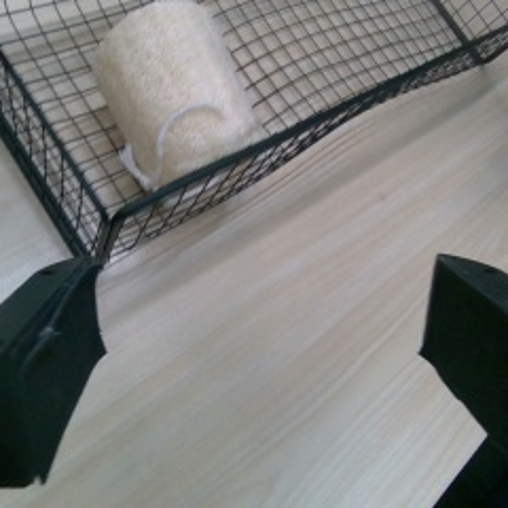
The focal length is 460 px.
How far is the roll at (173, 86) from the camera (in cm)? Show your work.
Actual span ≈ 5.9 cm
Opposite edges: (112, 114), (232, 60)
Span in pixels = sqrt((232 - 112)^2 + (114 - 60)^2) = 132 px
Depth = focal length * actual span / span in pixels = 460 * 5.9 / 132 = 20.6 cm
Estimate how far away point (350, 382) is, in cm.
25.1
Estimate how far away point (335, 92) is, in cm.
31.1
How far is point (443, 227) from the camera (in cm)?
30.9
